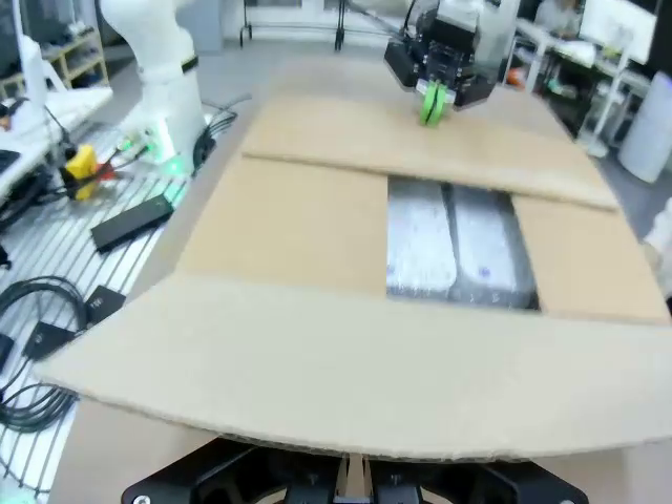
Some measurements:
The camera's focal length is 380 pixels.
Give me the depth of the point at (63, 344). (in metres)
I'd say 0.409 m.
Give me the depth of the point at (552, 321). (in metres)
The point at (552, 321) sits about 0.183 m away.
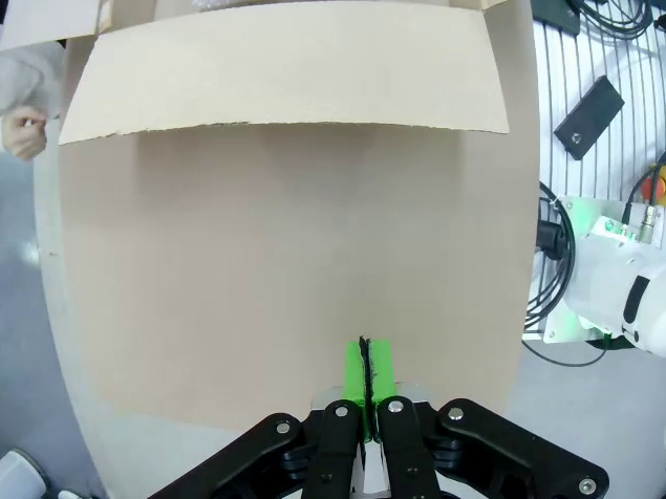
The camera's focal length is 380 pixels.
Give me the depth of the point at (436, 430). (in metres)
I'd say 0.097 m.
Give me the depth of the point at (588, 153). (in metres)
The point at (588, 153) sits about 0.496 m away.
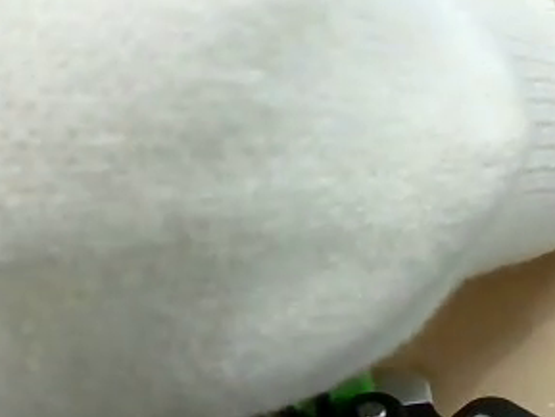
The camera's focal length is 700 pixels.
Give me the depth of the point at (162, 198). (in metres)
I'd say 0.076 m.
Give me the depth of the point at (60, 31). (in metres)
The point at (60, 31) sits about 0.071 m away.
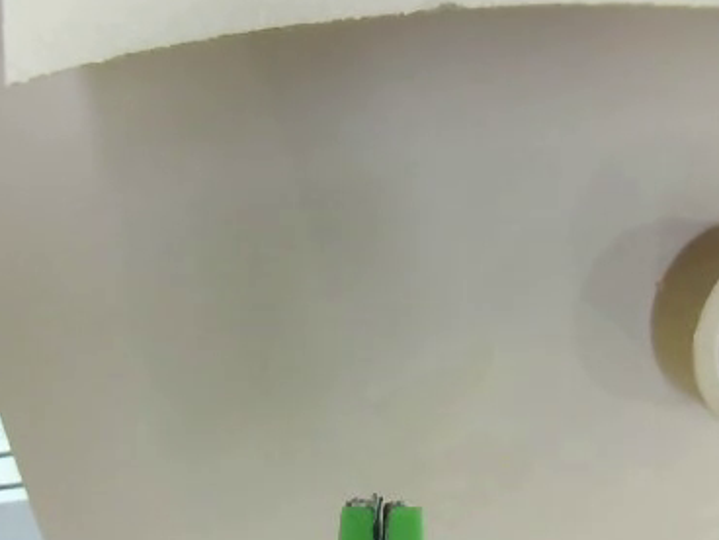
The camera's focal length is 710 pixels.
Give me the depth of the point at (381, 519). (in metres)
I'd say 0.125 m.
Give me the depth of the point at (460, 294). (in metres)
The point at (460, 294) sits about 0.382 m away.
